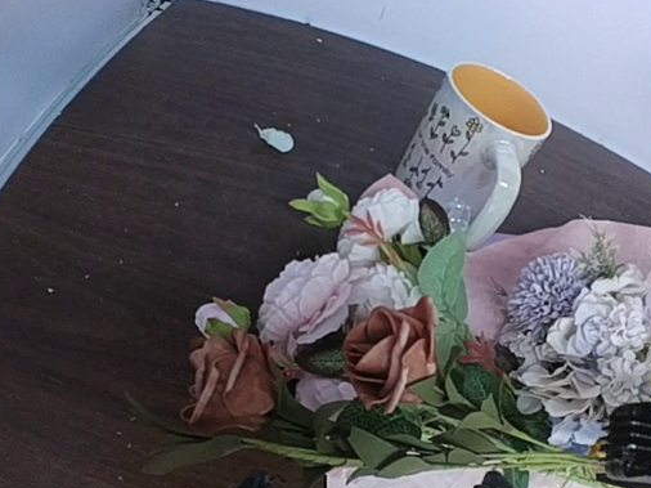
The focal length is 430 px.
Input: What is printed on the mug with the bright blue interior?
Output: The mug's interior is orange-yellow; it has flowers and lettering printed on it.
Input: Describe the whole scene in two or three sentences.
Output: Bunches of artificial-looking flowers in brown, pale pink, white and lavender lie on a dark wood-grain surface, with green leaves and stems among them. A white mug with an orange-yellow interior and a printed floral design stands behind them. A small pale petal-like piece lies apart on the surface, and pale walls or panels are visible at the edges.
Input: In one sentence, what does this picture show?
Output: It shows a decorated mug and assorted flowers on a dark wooden-looking surface.
Input: distance from camera to the point @ (275, 139)?
Output: 36.5 centimetres
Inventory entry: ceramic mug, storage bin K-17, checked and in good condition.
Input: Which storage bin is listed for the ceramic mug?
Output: Bin K-17
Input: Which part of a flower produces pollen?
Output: The anther, at the tip of the stamen, produces pollen.
